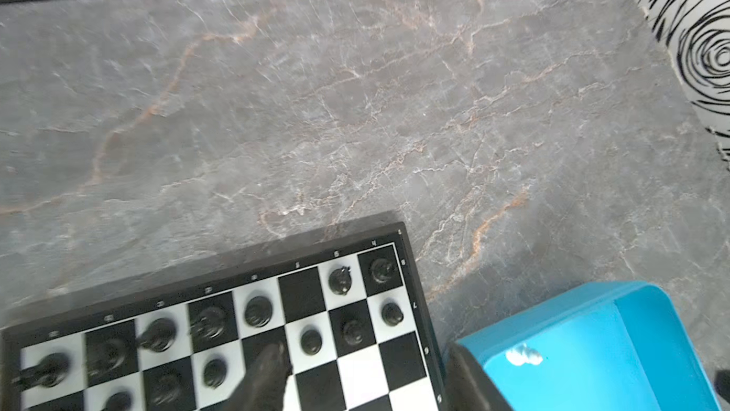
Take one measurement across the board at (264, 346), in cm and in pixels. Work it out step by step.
Actual span ~ 28.9 cm
Edges: (3, 346), (436, 346)
Apparent span = 436 - 3 = 433 px
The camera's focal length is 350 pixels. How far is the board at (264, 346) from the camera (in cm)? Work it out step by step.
Distance = focal length * actual span / apparent span = 350 * 28.9 / 433 = 23.4 cm
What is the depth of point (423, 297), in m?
0.284
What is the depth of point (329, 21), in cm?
36.4
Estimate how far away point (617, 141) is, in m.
0.392
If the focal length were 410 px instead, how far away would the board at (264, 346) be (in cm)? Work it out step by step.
Distance = focal length * actual span / apparent span = 410 * 28.9 / 433 = 27.4 cm
